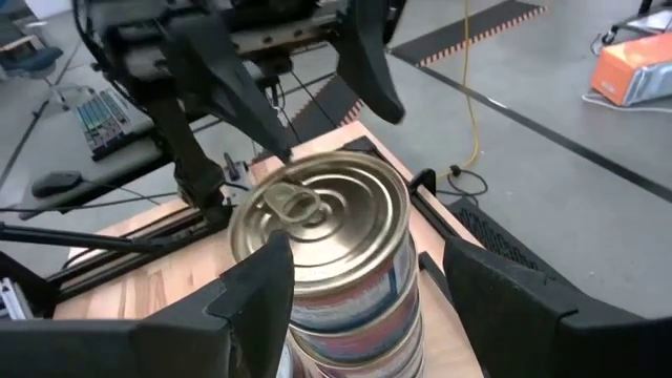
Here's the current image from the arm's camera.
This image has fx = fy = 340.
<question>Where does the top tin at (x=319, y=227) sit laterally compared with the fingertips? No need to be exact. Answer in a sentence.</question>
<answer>The arm's lateral step to align the jaws with the top tin at (x=319, y=227) is 0.02 m left.</answer>
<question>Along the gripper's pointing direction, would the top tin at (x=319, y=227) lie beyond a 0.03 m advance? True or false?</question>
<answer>true</answer>
